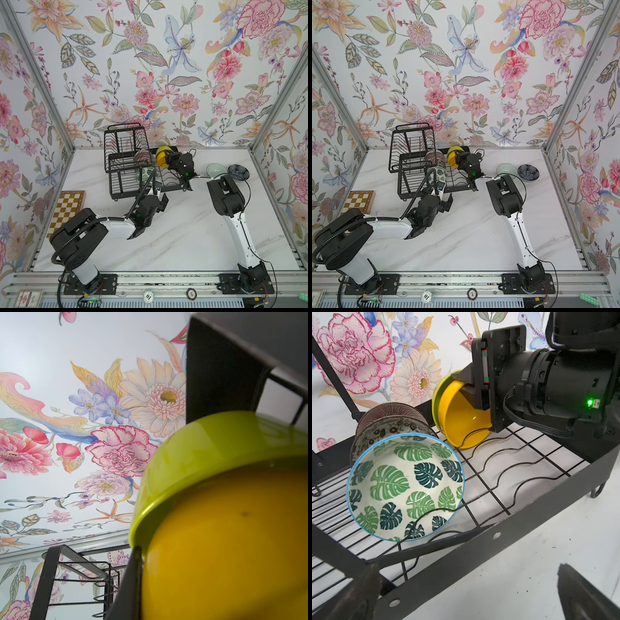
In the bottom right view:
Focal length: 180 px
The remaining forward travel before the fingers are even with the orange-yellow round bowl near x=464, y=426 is 0.25 metres.
